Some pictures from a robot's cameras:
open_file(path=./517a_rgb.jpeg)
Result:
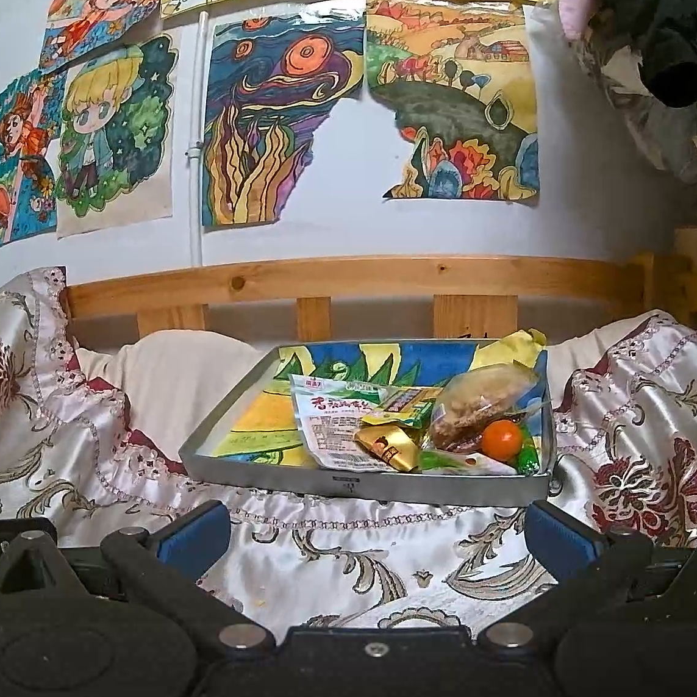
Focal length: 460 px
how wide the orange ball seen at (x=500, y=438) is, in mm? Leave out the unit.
32
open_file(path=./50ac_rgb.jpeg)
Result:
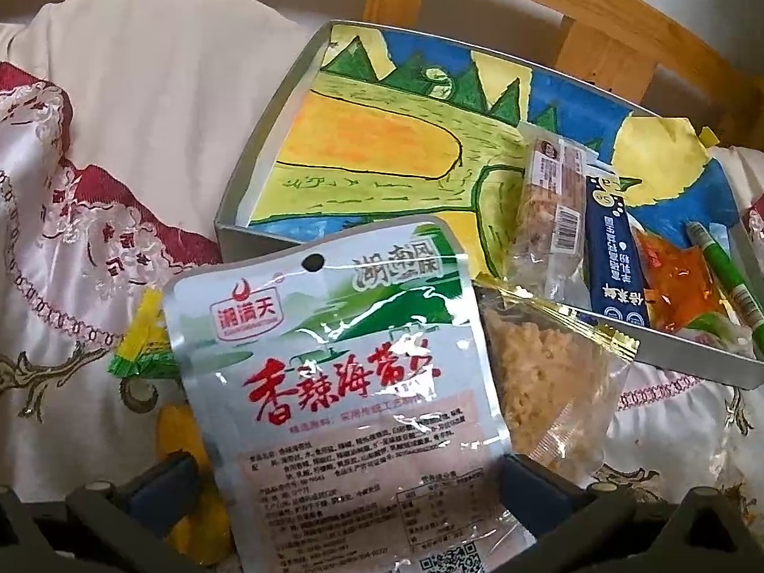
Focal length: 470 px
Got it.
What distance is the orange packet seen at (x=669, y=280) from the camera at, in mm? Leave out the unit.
243
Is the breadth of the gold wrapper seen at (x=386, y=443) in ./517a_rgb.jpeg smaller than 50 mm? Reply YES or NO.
YES.
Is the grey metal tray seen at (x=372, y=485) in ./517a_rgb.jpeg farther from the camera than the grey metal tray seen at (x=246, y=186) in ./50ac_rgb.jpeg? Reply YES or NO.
YES.
